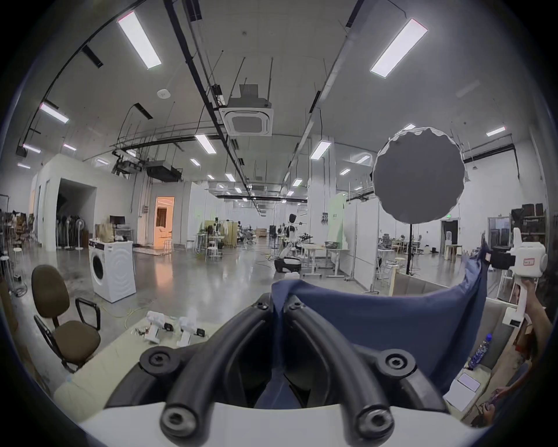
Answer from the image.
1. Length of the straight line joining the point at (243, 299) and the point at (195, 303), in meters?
0.80 meters
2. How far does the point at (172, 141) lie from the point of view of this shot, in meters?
4.04 meters
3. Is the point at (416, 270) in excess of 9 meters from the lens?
no
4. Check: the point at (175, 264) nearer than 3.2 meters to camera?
no
